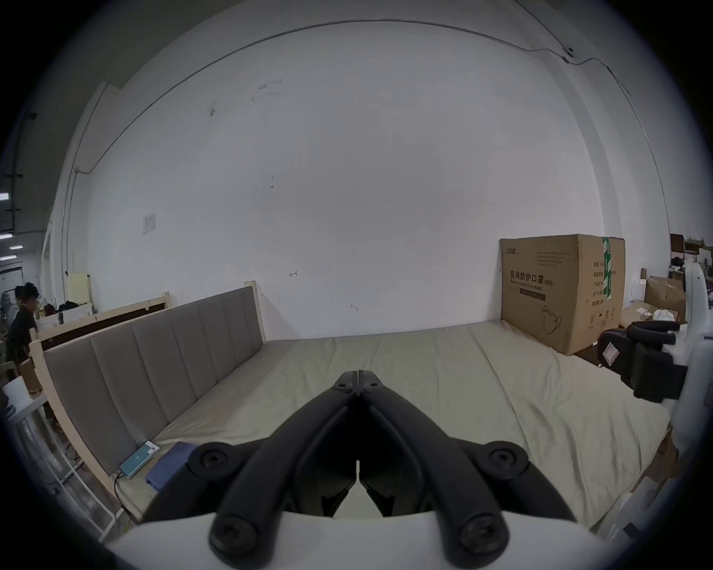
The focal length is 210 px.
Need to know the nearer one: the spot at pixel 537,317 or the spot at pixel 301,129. spot at pixel 537,317
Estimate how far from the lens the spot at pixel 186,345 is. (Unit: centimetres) 58.9
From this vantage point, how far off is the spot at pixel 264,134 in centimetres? 107.6
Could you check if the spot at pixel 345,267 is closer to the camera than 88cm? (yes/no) no
